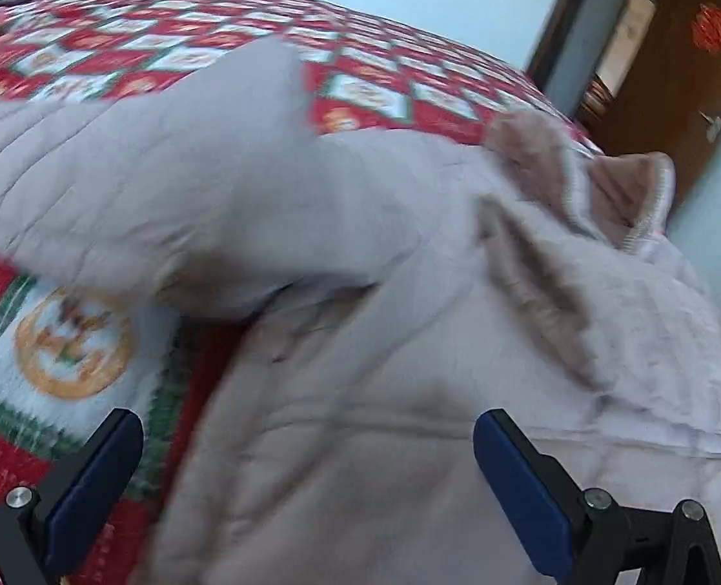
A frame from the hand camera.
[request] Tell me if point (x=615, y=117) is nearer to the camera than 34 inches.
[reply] Nope
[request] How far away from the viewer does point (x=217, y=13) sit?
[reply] The image puts point (x=217, y=13) at a depth of 21.8 inches.
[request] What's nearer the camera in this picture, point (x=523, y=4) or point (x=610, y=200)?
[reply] Looking at point (x=523, y=4) and point (x=610, y=200), what sits nearer the lens is point (x=610, y=200).
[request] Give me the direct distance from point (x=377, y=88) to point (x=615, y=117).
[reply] Between point (x=377, y=88) and point (x=615, y=117), the distance is 103.6 inches.
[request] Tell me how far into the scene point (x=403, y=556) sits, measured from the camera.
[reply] The image puts point (x=403, y=556) at a depth of 3.6 inches.
